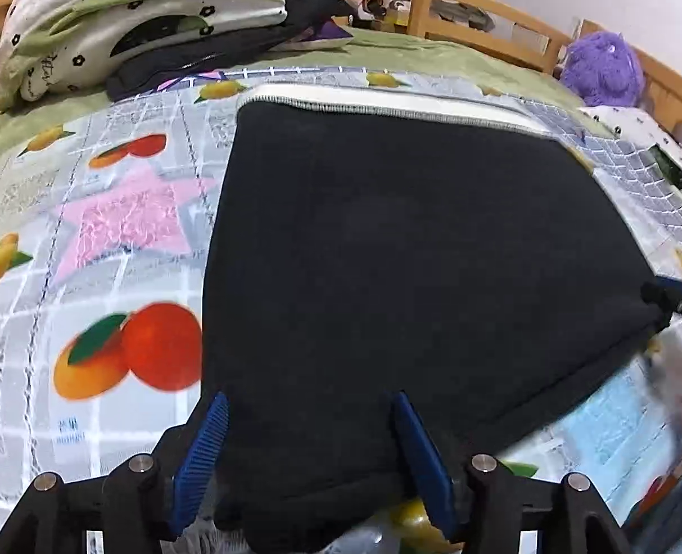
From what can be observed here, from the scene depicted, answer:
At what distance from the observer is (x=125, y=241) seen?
0.647ft

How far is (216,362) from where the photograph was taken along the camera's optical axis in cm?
12.5

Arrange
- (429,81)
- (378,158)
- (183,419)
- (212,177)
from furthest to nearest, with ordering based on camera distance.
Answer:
(429,81) > (212,177) > (378,158) > (183,419)

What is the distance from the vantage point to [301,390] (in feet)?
0.391

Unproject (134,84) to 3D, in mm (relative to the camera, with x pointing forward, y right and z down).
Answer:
(423, -320, -322)

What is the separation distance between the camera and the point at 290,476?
0.097 meters

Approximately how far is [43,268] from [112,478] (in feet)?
0.655

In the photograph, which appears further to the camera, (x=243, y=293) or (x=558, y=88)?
(x=558, y=88)

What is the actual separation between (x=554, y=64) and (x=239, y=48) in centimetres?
136.1

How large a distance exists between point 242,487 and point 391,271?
0.111 metres

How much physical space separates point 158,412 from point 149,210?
0.156 metres

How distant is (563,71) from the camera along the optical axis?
3.489 ft

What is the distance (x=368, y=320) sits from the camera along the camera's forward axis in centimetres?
14.2

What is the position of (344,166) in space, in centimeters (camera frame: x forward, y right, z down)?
(20.1, 0.3, -6.7)

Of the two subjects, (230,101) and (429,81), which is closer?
(230,101)

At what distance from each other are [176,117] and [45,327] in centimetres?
29.0

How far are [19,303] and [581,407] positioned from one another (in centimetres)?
35.3

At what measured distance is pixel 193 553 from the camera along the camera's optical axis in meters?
0.092

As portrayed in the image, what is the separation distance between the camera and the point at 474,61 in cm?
86.4

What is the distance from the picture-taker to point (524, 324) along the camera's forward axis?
0.498ft

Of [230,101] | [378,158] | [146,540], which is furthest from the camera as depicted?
[230,101]

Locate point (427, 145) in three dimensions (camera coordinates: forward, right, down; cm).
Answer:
(22.7, 6.1, -9.2)

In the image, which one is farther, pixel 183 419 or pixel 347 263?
pixel 347 263
